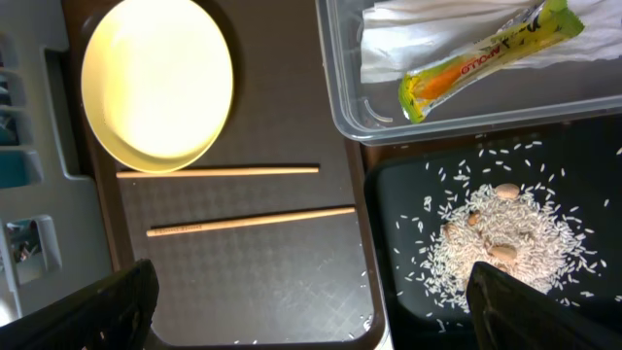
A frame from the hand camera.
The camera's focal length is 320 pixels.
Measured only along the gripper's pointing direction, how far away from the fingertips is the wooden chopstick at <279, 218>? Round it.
20 cm.
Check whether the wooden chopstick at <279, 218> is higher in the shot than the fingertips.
Yes.
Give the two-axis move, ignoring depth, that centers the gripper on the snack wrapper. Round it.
17 cm to the right, 8 cm up.
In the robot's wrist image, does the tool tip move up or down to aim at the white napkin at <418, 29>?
Up.
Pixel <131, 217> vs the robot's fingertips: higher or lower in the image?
Higher.
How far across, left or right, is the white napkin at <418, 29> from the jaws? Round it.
9 cm to the right.
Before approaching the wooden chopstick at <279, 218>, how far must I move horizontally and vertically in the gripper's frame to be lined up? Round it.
3 cm to the left, 10 cm down.
